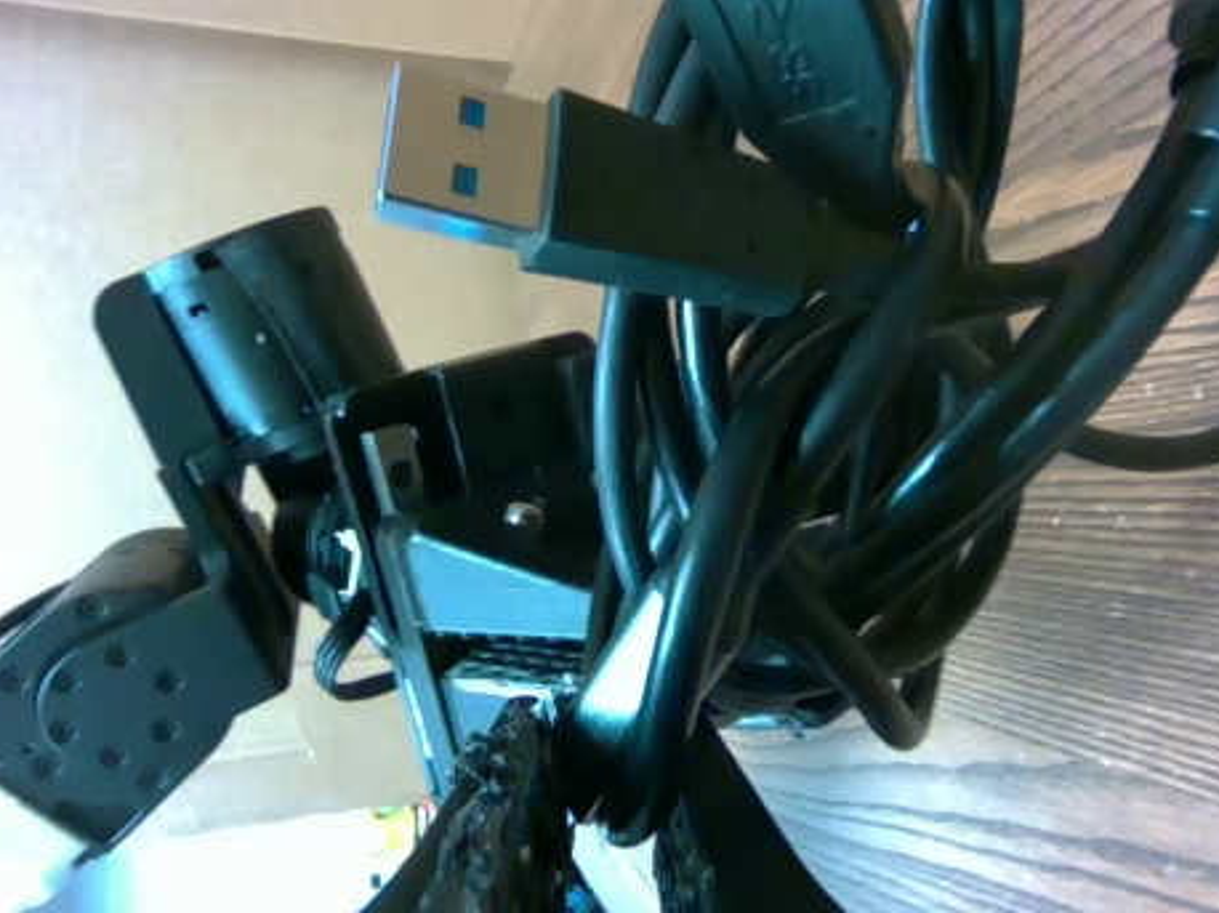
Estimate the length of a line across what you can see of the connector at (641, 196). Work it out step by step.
Actual size ≈ 1.6 cm
Endpoints: (624, 286), (655, 124)
Size in the image = √((655 − 624)² + (286 − 124)²) = 165 px
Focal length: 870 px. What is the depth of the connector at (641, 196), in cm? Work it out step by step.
Distance from the camera = focal length × actual size ÷ size in the image = 870 × 1.6 ÷ 165 = 8.4 cm
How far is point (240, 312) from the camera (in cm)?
22.3
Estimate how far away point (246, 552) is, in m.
0.24
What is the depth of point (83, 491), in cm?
79.9
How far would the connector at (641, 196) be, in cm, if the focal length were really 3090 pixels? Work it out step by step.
Distance from the camera = focal length × actual size ÷ size in the image = 3090 × 1.6 ÷ 165 = 30.0 cm
